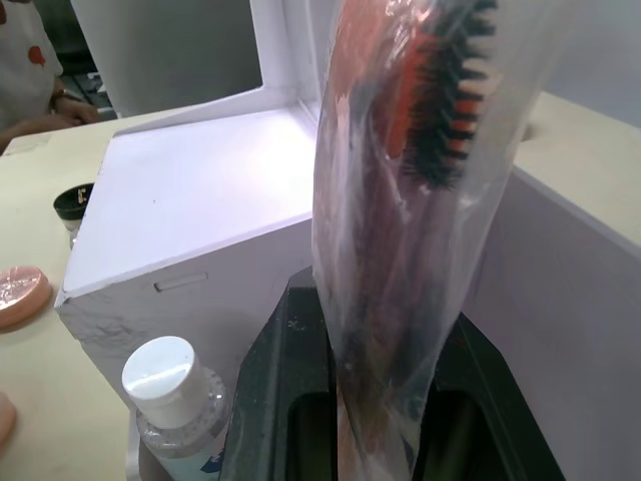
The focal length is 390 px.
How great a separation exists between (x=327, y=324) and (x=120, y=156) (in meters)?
0.216

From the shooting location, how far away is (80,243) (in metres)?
0.166

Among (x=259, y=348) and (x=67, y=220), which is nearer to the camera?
(x=259, y=348)

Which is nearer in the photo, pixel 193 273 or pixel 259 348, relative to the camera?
pixel 259 348

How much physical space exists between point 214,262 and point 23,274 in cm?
27.0

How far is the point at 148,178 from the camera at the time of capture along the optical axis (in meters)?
0.209

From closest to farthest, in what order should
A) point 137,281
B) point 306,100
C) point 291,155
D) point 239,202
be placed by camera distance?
1. point 137,281
2. point 239,202
3. point 291,155
4. point 306,100

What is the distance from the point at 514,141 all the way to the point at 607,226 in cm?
5.6

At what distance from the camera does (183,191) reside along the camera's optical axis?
192 mm

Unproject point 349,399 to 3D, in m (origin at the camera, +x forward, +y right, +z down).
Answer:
(0.067, 0.005, 0.028)

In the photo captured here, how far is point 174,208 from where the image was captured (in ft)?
0.590

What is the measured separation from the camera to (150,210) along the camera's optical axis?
0.181 metres

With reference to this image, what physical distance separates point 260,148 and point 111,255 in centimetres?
10.1

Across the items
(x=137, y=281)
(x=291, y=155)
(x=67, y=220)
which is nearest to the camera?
(x=137, y=281)

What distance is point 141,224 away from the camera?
0.171 metres

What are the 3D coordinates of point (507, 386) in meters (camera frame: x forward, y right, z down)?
(0.062, 0.030, 0.024)

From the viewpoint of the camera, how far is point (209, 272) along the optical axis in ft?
0.500

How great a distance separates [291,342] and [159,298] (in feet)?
0.353

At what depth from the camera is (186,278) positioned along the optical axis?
0.151 meters

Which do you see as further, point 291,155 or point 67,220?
point 67,220

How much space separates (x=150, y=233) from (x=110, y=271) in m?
0.023

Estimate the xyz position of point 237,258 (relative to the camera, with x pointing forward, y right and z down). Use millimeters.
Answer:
(153, -32, 8)

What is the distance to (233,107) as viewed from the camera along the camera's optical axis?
276 millimetres
